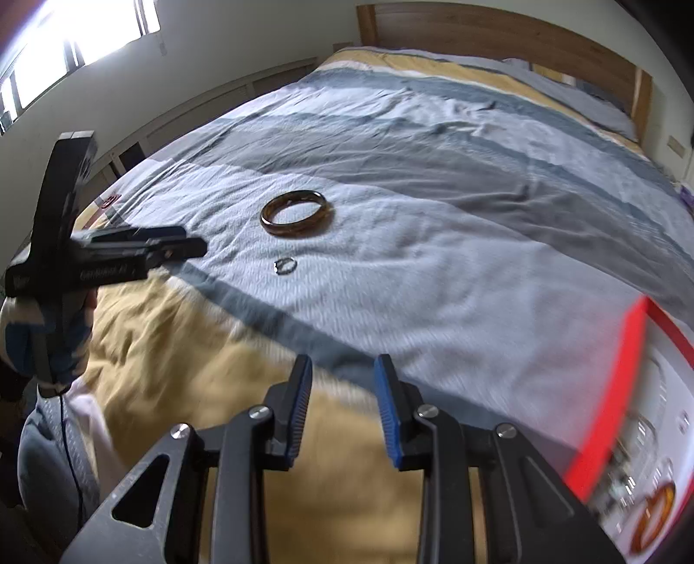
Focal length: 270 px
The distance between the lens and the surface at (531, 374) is 14.7 centimetres.
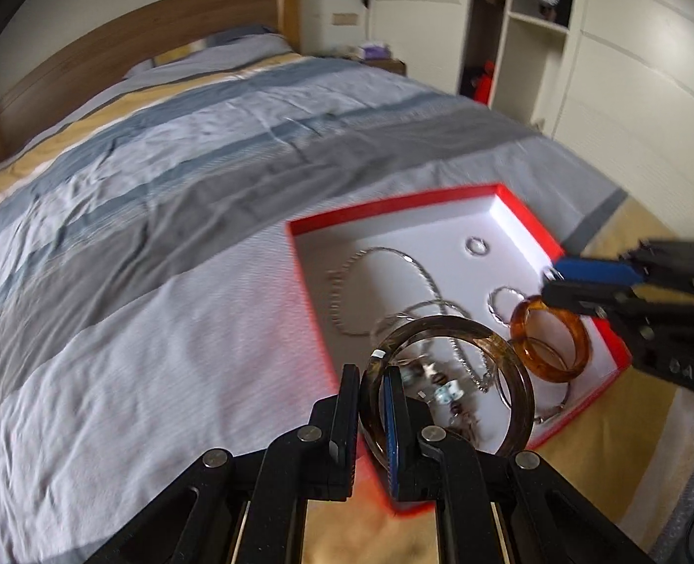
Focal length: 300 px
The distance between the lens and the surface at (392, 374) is 10.9 centimetres.
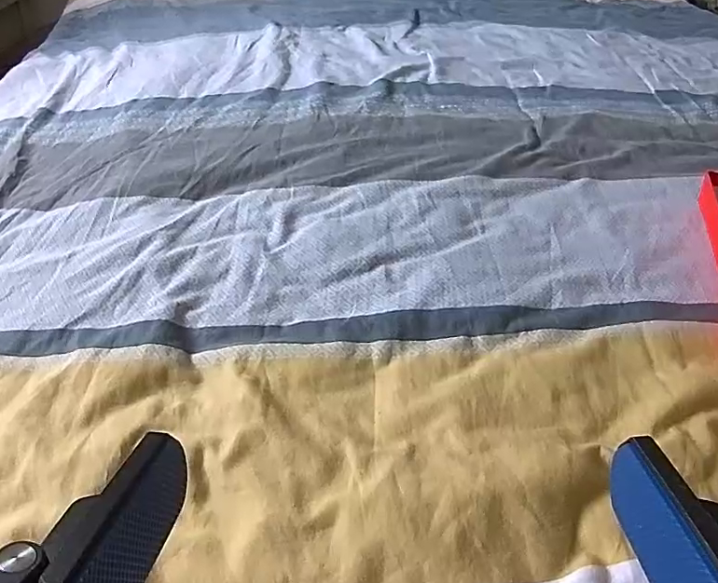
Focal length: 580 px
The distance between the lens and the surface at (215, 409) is 34.1 centimetres.
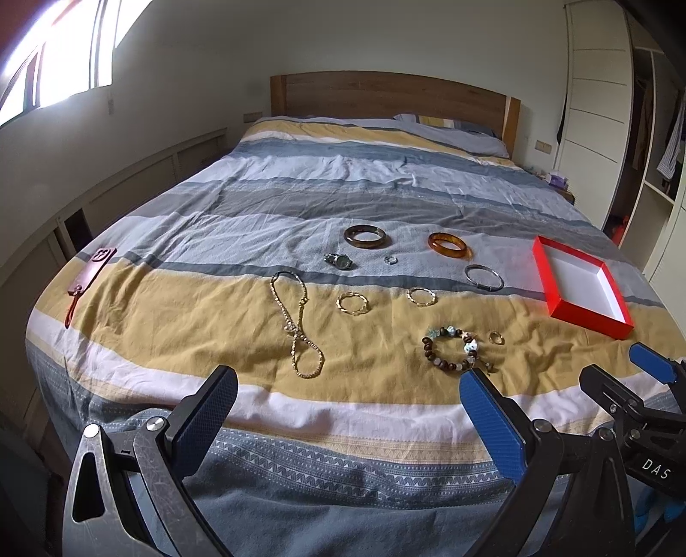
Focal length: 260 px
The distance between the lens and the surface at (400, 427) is 20.3 centimetres.
